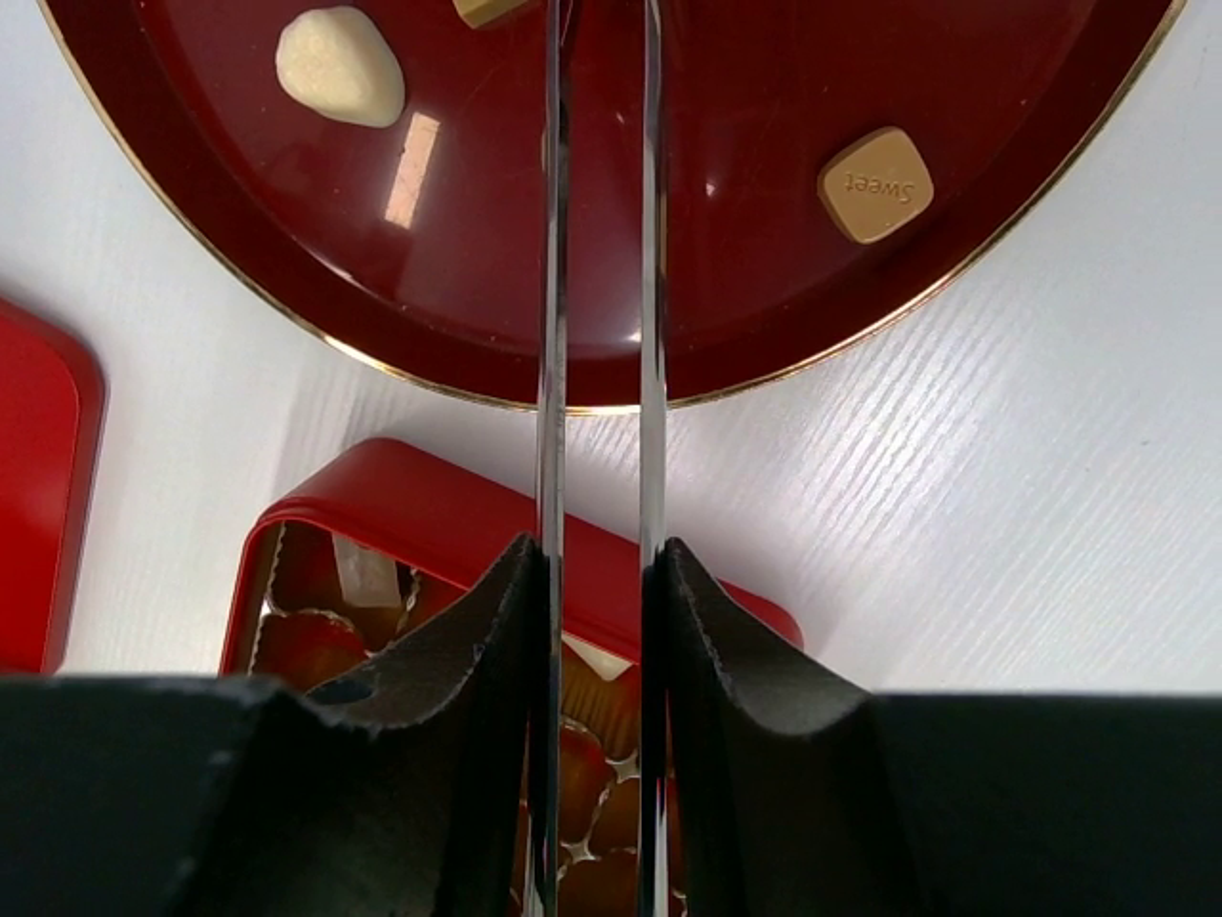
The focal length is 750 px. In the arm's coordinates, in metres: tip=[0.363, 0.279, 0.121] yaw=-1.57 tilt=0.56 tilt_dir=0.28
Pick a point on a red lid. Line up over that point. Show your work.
Red lid: at (48, 373)
Where the gripper would land: (660, 409)
Offset right in the image ≈ -0.224 m
Offset up in the image ≈ 0.005 m
Image right, in the arm's axes = (cos(yaw), sin(yaw)) = (cos(-1.57), sin(-1.57)) = (0.001, -1.000)
Image up, in the arm's axes = (-sin(yaw), cos(yaw)) = (1.000, 0.001)
Move = offset right * image right + offset up * image up = -0.224 * (0.001, -1.000) + 0.005 * (1.000, 0.001) = (0.005, 0.224) m
New position = tip + move = (0.363, 0.279) + (0.005, 0.224) = (0.368, 0.503) m
Length of the move = sqrt(0.005^2 + 0.224^2) = 0.224 m
Lined up to begin with (within 0.02 m)? 0.224 >= 0.02, so no
